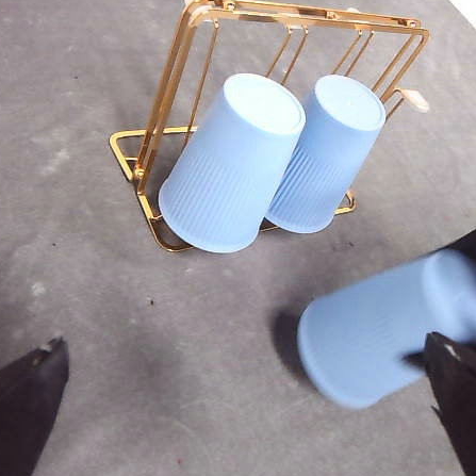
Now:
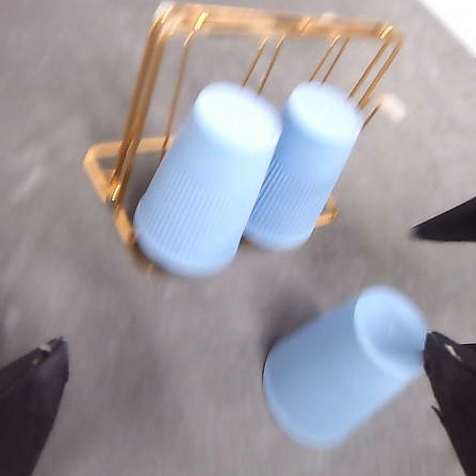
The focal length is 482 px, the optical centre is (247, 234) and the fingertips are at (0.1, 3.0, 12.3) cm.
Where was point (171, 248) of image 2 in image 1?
[194, 229]
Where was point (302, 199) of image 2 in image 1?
[324, 186]
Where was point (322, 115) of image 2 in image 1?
[345, 106]
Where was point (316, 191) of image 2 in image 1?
[339, 178]
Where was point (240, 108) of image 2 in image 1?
[266, 94]
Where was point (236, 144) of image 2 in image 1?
[262, 129]
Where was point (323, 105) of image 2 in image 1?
[346, 97]
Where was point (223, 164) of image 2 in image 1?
[248, 148]
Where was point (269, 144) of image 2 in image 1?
[294, 131]
